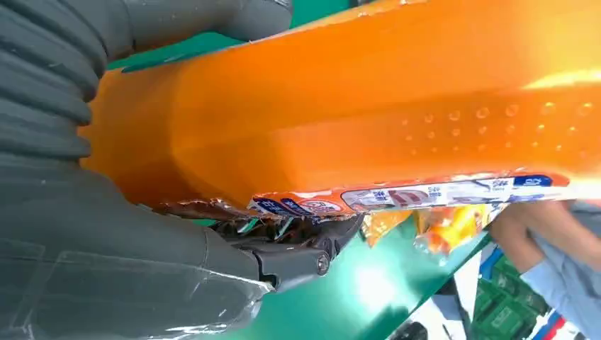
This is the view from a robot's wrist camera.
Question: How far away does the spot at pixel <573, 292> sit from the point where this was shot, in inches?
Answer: 25.4 inches or so.

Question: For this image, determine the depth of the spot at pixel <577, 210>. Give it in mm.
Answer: That's 620 millimeters.

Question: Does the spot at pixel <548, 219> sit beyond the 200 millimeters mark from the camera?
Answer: yes

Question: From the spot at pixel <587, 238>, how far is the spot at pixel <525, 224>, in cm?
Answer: About 10.3 centimeters apart.

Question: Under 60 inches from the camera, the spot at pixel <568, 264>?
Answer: yes

